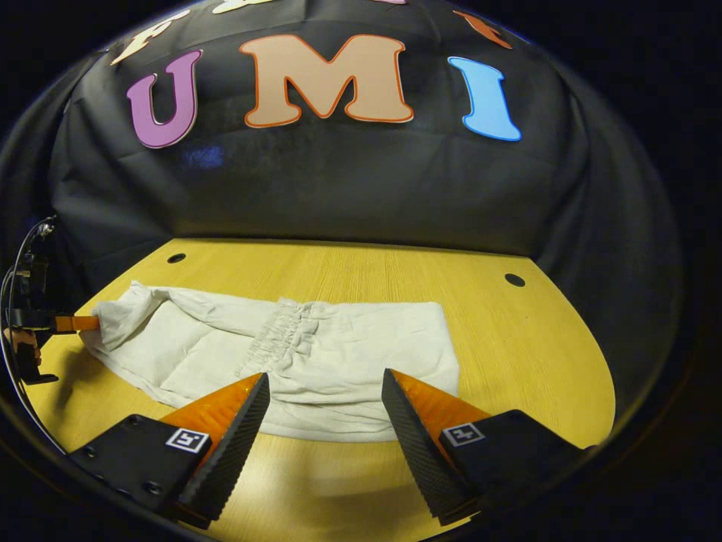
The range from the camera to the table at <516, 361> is 11.4 inches.
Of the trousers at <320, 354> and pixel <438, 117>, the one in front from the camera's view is the trousers at <320, 354>.
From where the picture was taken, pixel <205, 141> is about 16.0 inches away.
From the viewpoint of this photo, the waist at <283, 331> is 11.0 inches away.
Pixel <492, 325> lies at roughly 14.4 inches from the camera.
